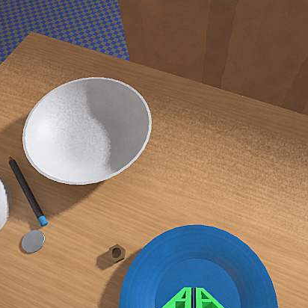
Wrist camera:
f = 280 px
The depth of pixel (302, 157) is 34.3cm.
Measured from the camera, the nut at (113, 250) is 30.4cm away.
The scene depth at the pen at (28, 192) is 34.1cm.
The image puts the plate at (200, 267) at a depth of 28.9cm.
